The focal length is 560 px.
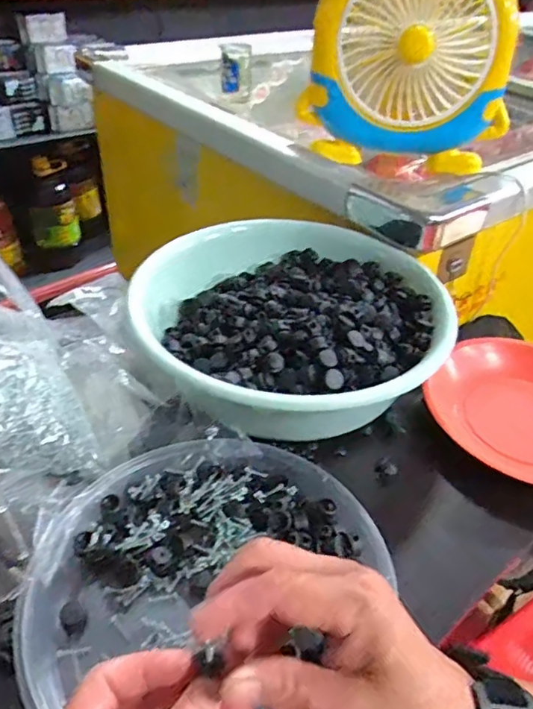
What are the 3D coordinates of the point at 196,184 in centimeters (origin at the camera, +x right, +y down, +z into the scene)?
(-12.2, -29.8, 97.6)

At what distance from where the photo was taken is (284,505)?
433 mm

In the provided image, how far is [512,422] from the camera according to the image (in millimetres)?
545

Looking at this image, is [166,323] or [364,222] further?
[364,222]

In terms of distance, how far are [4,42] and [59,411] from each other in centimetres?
168.1

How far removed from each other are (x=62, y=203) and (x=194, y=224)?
0.989 meters

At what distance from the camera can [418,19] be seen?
2.141 feet

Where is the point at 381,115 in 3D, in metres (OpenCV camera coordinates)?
(0.147, -0.306, 0.704)

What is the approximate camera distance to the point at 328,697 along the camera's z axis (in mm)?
242

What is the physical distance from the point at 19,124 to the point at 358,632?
1.822m

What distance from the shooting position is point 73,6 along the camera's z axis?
1.699 meters

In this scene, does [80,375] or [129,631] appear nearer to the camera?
[129,631]

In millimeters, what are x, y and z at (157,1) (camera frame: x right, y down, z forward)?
(-335, -1083, 1677)

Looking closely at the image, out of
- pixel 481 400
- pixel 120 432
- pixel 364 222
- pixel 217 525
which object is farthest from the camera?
pixel 364 222

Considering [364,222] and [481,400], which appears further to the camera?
[364,222]

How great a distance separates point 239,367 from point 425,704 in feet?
0.960

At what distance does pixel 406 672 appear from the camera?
24.0cm

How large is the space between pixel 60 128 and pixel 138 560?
1695 mm

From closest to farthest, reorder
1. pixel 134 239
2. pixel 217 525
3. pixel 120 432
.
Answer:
pixel 217 525 → pixel 120 432 → pixel 134 239

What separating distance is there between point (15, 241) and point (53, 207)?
17.5 cm

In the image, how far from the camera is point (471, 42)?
656mm

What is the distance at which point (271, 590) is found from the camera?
0.828ft

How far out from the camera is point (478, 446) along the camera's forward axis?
507 millimetres
